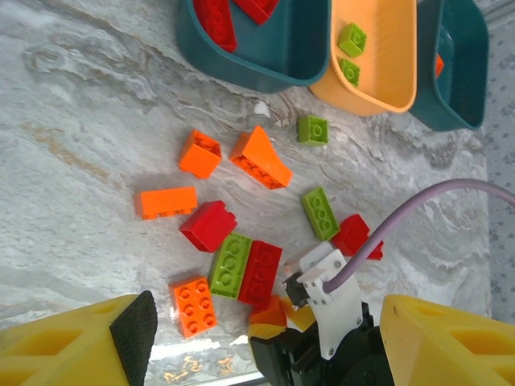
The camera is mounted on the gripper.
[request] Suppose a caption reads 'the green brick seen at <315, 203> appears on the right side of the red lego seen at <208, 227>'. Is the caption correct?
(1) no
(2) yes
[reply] 2
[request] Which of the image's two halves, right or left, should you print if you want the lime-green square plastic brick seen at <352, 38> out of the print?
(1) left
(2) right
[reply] 1
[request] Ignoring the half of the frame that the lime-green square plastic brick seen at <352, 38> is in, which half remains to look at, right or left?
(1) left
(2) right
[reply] 1
